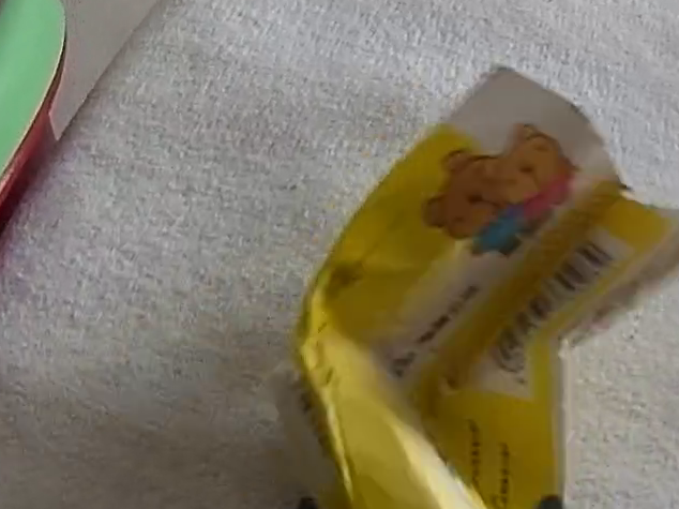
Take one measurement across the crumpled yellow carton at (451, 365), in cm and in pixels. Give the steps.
Actual size: about 4.6 cm
Endpoints: (303, 303), (560, 411)
Apparent size = sqrt((560 - 303)^2 + (411 - 303)^2) = 279 px
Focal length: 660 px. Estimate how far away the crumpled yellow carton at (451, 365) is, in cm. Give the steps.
Depth = focal length * actual size / apparent size = 660 * 4.6 / 279 = 10.9 cm
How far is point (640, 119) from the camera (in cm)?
19.4
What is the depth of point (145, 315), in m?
0.14
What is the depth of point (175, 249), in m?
0.14
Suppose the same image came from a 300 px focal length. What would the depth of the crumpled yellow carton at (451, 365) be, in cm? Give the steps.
Depth = focal length * actual size / apparent size = 300 * 4.6 / 279 = 4.9 cm
